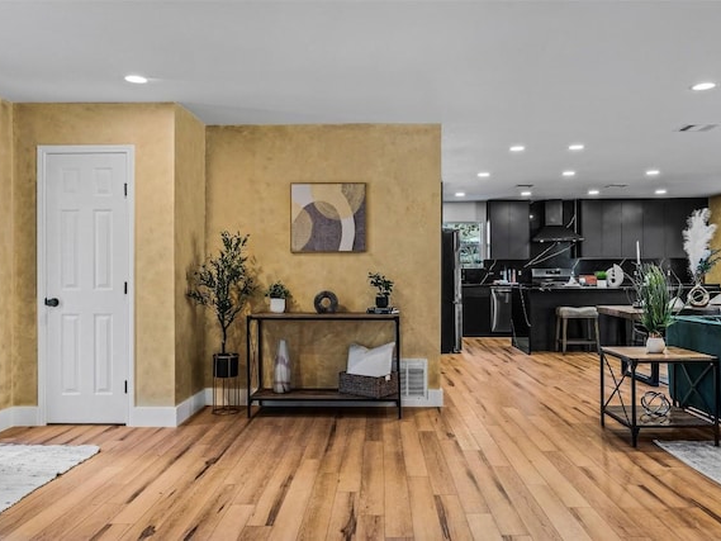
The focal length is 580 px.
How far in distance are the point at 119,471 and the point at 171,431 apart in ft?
2.85

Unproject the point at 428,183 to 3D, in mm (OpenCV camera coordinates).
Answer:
(594, -758, 5018)

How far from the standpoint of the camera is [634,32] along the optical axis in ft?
10.3

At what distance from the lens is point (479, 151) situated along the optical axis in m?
6.21

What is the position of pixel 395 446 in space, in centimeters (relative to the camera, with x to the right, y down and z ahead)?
(24, 117, 383)

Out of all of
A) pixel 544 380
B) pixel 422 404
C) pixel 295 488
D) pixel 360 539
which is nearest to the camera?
pixel 360 539

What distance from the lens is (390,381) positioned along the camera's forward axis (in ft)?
15.4

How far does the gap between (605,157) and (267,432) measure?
4915 millimetres

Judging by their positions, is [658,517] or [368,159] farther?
[368,159]

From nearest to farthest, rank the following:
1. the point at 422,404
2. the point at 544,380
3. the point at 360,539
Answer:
1. the point at 360,539
2. the point at 422,404
3. the point at 544,380

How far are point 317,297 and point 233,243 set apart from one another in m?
0.90

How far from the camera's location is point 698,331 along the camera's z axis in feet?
13.7

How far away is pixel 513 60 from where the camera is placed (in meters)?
3.53

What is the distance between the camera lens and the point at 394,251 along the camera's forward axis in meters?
5.02

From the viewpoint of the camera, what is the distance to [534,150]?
617cm

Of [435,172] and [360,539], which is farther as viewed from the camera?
[435,172]

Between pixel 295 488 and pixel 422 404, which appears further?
pixel 422 404

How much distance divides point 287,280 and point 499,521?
291 centimetres

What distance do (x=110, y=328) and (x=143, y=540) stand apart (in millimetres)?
2240

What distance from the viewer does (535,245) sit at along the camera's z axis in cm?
1038

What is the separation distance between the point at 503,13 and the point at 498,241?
757 cm

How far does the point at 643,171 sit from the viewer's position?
24.7 feet

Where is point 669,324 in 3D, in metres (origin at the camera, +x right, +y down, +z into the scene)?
(2.24, 0.40, 4.18)
